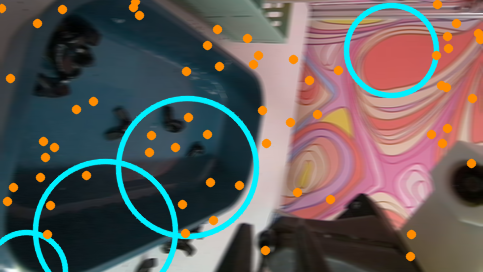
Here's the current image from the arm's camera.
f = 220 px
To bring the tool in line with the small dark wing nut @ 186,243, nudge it left.
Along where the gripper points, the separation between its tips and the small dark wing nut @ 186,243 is 124 mm.
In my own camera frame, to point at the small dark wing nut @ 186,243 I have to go down.
